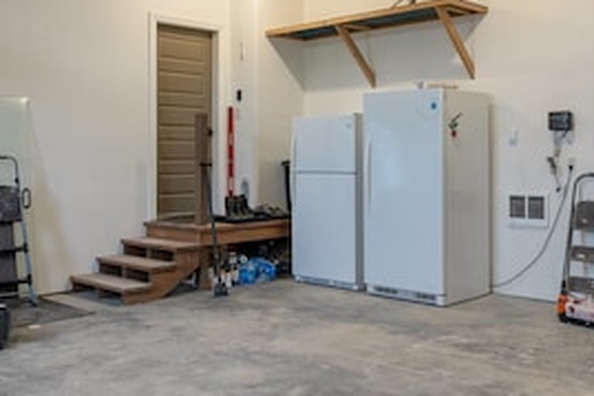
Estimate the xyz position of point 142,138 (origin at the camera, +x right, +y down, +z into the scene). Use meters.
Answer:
(-1.51, -0.60, 7.16)

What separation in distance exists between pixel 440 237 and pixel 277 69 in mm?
2914

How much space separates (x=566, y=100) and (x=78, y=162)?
440 cm

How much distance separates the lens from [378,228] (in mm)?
6223

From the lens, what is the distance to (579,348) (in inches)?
177

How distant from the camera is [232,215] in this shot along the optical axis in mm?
7061

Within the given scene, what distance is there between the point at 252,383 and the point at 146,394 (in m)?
0.56

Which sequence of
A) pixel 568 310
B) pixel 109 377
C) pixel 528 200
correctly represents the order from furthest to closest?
pixel 528 200 → pixel 568 310 → pixel 109 377

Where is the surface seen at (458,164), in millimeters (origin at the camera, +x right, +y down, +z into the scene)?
(1362, -282, 5855)

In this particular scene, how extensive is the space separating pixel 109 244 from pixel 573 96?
175 inches

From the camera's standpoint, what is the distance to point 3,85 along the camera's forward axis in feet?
20.6

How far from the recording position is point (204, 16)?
7.53m

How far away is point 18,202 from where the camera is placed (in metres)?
6.13

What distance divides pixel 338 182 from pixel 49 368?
3.08 metres

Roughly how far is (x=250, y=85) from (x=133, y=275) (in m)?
2.33

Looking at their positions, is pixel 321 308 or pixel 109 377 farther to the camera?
pixel 321 308

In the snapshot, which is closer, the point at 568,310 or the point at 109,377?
the point at 109,377

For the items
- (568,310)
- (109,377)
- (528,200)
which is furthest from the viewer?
(528,200)

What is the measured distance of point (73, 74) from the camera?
6667 millimetres

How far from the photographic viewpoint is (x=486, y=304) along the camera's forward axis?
587cm

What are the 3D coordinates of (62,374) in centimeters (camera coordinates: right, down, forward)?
(-132, 100, 424)

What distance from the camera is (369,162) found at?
20.5 feet

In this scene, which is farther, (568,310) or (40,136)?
(40,136)
